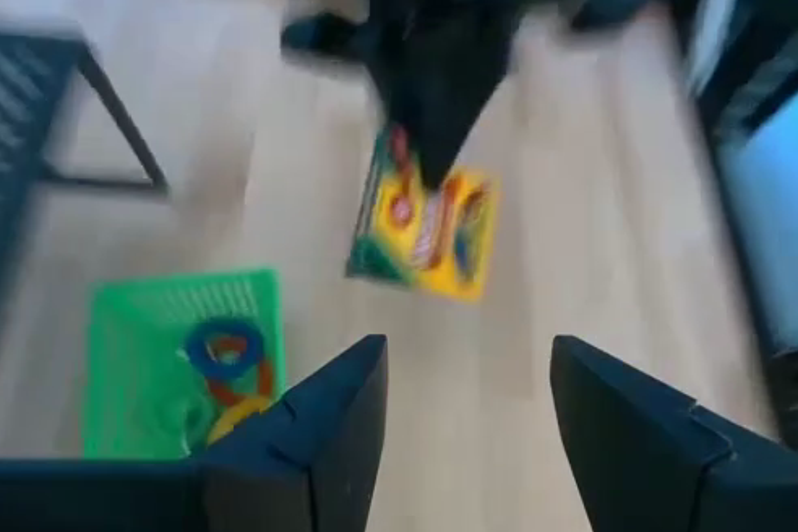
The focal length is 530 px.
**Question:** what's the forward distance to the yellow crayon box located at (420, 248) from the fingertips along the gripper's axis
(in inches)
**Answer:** 6.7 in

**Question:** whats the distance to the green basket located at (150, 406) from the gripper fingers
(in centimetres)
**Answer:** 30.1 cm

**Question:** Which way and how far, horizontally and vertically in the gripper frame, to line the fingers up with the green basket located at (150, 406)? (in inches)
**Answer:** Left by 7.3 in; down by 5.7 in

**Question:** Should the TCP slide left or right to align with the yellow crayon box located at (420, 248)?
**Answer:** Left

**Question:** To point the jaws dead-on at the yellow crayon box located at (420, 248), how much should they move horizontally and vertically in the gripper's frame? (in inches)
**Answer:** Left by 0.4 in; down by 1.2 in

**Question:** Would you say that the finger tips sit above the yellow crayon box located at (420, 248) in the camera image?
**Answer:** No

